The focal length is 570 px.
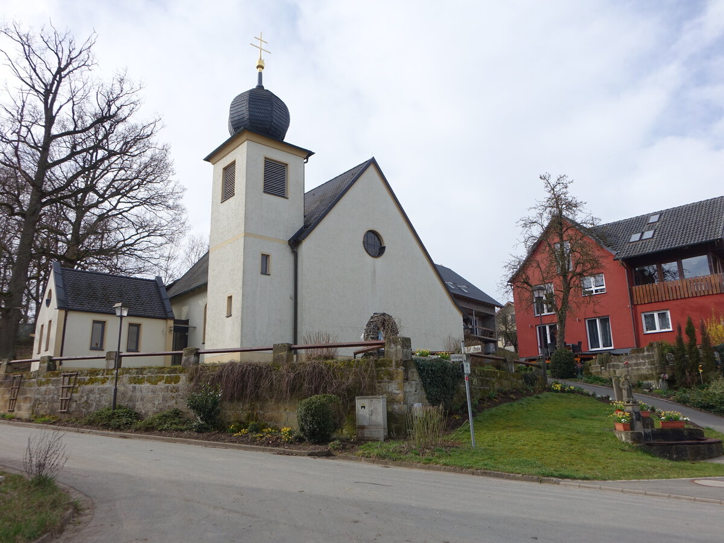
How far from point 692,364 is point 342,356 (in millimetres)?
13559

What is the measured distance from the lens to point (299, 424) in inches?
545

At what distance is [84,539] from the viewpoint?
20.7 ft

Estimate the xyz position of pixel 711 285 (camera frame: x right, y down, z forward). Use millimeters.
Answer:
(17250, 701, 28312)

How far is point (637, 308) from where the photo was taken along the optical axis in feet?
102

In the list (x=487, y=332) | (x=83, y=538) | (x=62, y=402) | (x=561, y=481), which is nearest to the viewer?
(x=83, y=538)

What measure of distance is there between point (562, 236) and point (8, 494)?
89.1 ft

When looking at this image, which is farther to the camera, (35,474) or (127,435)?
(127,435)

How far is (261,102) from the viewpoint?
23.1 meters

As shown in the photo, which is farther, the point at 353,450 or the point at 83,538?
the point at 353,450

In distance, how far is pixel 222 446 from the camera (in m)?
14.1

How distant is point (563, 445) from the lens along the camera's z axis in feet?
41.6

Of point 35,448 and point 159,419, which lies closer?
point 35,448

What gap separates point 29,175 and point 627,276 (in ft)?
103

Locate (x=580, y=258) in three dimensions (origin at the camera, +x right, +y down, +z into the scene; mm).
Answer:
(10964, -650, 28719)

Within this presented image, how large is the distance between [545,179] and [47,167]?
81.5ft

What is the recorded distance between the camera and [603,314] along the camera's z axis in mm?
32312

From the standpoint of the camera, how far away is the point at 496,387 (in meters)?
18.4

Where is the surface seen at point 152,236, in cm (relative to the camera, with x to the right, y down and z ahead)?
(-1181, -199, 3238)

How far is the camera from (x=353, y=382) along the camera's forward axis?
14.4 m

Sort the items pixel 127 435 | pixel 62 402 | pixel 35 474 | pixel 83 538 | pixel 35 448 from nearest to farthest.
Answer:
pixel 83 538, pixel 35 474, pixel 35 448, pixel 127 435, pixel 62 402

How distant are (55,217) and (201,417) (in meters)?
18.8

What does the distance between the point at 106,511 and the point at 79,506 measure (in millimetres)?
445
